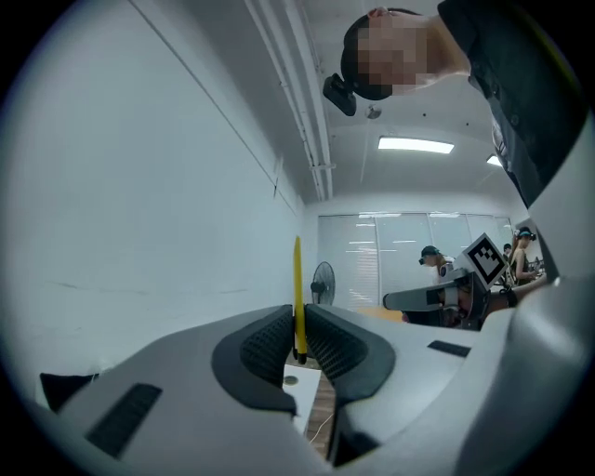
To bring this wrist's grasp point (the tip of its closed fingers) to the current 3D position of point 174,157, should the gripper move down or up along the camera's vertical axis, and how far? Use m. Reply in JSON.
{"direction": "up", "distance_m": 0.403}

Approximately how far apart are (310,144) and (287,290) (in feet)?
5.85

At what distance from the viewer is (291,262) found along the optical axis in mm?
1844

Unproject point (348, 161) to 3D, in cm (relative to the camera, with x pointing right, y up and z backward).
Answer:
(101.3, 150.3, -249.5)

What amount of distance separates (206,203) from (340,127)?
91.26 inches

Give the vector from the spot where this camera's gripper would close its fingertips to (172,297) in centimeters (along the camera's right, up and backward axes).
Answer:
(-53.6, -20.1, -34.6)

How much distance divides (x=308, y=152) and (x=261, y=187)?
0.83 meters

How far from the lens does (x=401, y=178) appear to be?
2.23 m

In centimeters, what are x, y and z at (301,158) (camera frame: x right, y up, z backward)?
(8.4, 136.4, -224.7)

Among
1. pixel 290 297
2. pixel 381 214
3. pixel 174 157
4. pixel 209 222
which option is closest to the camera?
pixel 174 157

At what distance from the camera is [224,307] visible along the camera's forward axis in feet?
2.44

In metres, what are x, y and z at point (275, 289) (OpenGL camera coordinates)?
(-0.219, -0.544, -1.398)

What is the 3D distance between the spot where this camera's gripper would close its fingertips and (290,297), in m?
1.82

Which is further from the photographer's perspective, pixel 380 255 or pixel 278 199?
pixel 380 255

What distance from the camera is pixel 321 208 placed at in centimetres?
248.6

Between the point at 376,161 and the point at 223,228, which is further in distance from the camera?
the point at 376,161

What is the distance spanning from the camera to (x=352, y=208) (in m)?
2.35

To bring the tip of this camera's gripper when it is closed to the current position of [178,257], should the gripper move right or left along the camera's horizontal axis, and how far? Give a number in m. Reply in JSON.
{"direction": "left", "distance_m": 0.523}

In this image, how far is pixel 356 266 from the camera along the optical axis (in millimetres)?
2096

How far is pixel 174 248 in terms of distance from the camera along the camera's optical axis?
487 millimetres

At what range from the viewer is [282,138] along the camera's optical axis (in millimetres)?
1628

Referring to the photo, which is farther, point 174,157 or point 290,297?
point 290,297

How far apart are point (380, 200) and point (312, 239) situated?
55.52 inches

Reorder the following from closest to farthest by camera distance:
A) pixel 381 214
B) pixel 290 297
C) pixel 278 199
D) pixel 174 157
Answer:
pixel 174 157 < pixel 278 199 < pixel 290 297 < pixel 381 214

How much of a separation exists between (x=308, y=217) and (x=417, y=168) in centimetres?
246.5

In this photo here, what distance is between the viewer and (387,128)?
168.4 cm

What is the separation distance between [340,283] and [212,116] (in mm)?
2372
